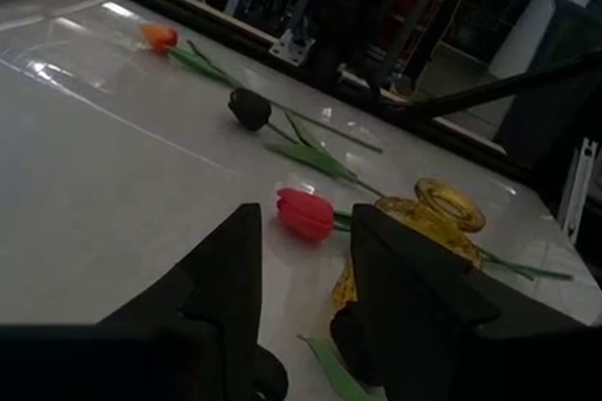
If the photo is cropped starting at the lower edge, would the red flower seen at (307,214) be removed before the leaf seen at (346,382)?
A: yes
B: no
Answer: B: no
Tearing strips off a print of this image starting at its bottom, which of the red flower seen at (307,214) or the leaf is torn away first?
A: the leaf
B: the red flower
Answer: A: the leaf
